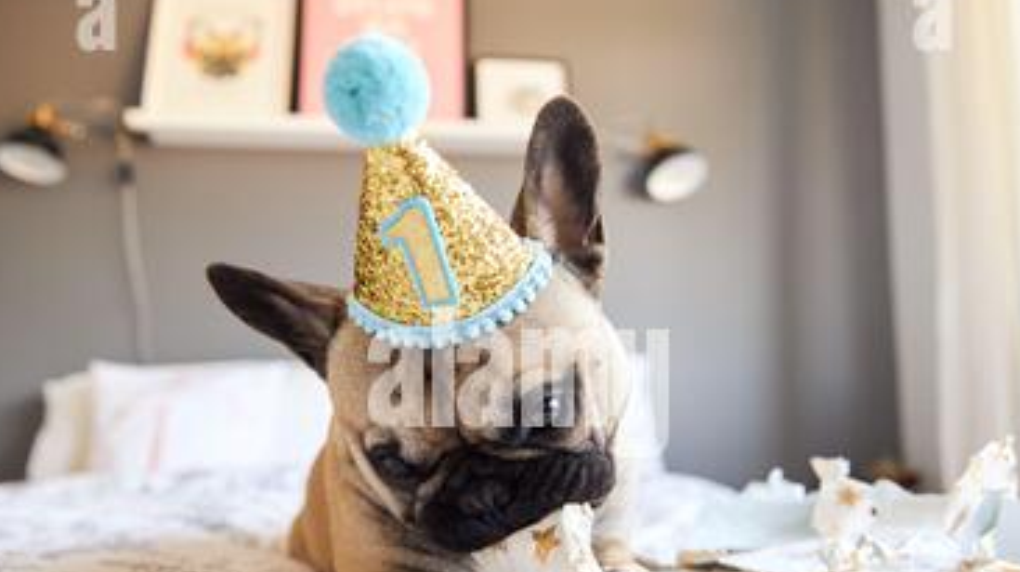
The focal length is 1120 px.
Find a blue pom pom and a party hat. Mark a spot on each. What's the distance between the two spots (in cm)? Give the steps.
Blue pom pom: pixel (377, 90), depth ≈ 57.7 cm
Party hat: pixel (422, 216), depth ≈ 58.7 cm
Offset across the image ≈ 6.7 cm
Depth offset = 58.7 - 57.7 = 1.0 cm
Straight-line distance = √(offset across the image² + depth offset²) = √(6.7² + 1.0²) = 6.8 cm
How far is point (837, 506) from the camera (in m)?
0.66
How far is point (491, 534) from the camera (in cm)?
57.0
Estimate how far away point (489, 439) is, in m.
0.60
